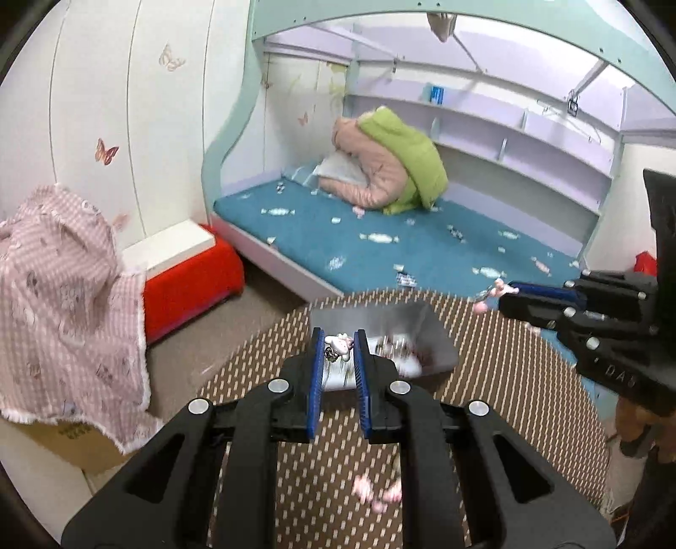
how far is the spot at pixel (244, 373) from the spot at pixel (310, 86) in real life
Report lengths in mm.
1749 mm
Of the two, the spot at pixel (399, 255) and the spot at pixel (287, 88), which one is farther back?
The spot at pixel (287, 88)
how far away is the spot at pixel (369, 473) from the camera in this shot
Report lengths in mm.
190 mm
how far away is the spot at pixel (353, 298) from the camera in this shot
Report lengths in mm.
386 mm
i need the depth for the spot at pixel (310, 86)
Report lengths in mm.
1389 mm
